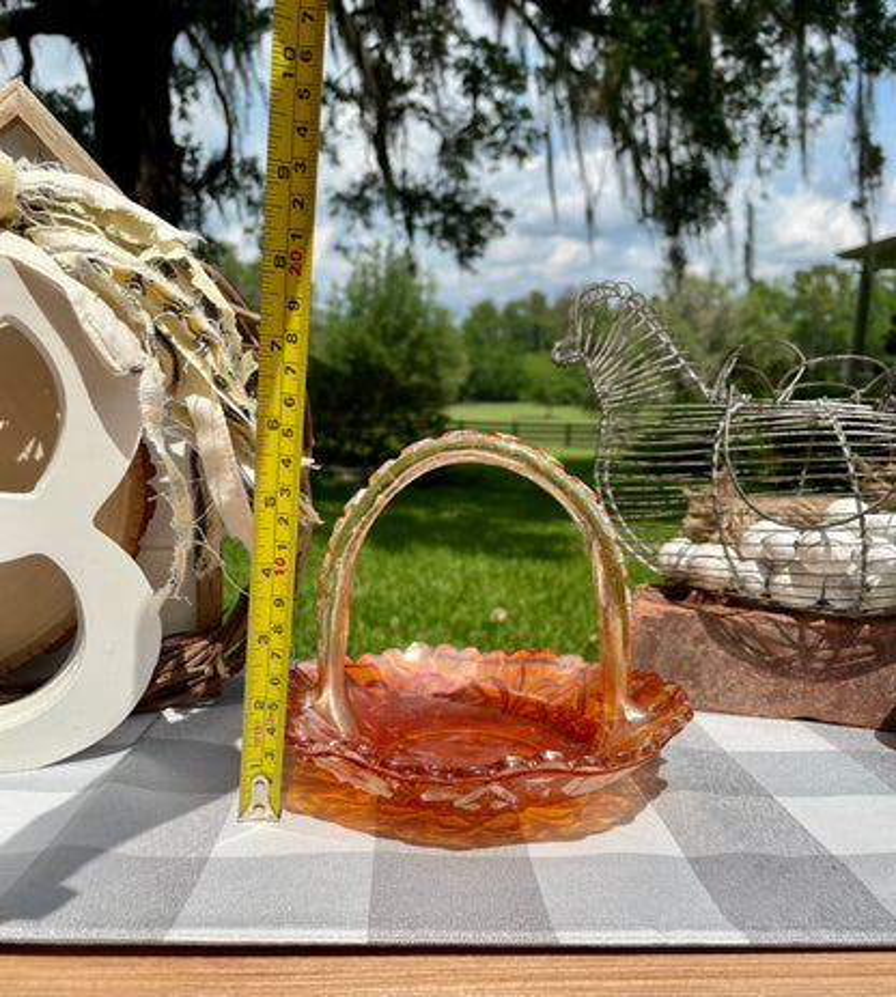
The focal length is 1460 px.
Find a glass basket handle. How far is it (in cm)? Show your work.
Pixel: (524, 466)
Opposite edges: (330, 552), (623, 573)
Span in pixels = sqrt((623 - 330)^2 + (573 - 552)^2) = 294 px
True span ≈ 11.8 cm
Distance = focal length * true span / span in pixels = 1460 * 11.8 / 294 = 58.6 cm
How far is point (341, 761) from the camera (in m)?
0.535
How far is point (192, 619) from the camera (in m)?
0.697
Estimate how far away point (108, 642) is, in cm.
60.5
